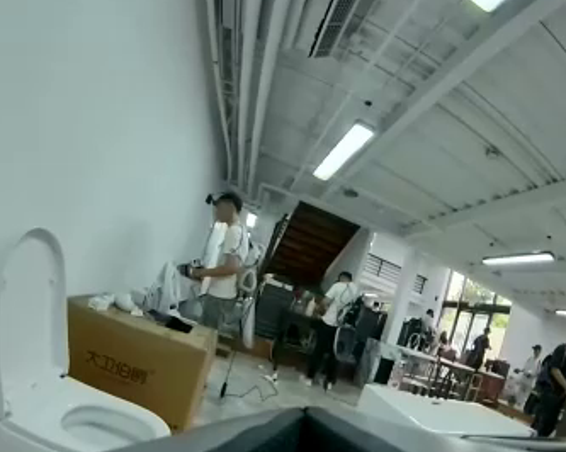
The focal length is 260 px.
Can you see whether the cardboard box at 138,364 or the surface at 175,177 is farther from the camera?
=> The surface at 175,177 is more distant.
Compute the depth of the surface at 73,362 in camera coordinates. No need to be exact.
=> About 99 cm from the camera.
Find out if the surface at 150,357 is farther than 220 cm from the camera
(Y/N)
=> N
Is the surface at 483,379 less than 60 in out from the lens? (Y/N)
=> N
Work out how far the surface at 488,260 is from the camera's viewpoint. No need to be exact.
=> Roughly 324 cm.
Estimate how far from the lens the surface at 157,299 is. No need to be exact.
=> 196 cm, roughly.
